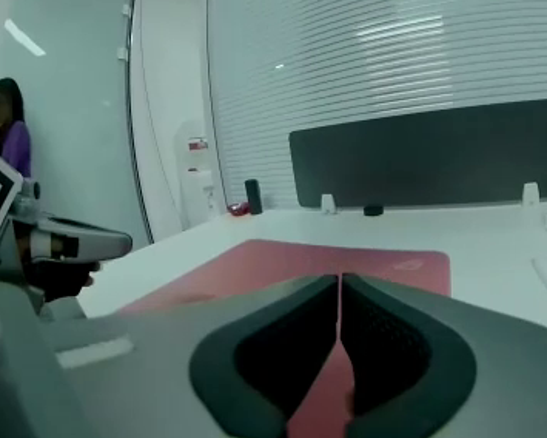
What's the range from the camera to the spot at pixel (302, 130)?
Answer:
approx. 634 millimeters
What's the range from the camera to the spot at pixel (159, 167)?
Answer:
approx. 1967 millimeters
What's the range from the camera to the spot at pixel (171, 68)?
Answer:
approx. 1845 millimeters
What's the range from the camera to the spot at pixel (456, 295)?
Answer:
approx. 236 millimeters
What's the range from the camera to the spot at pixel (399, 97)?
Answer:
approx. 469 millimeters
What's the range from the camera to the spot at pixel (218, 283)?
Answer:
approx. 423 millimeters
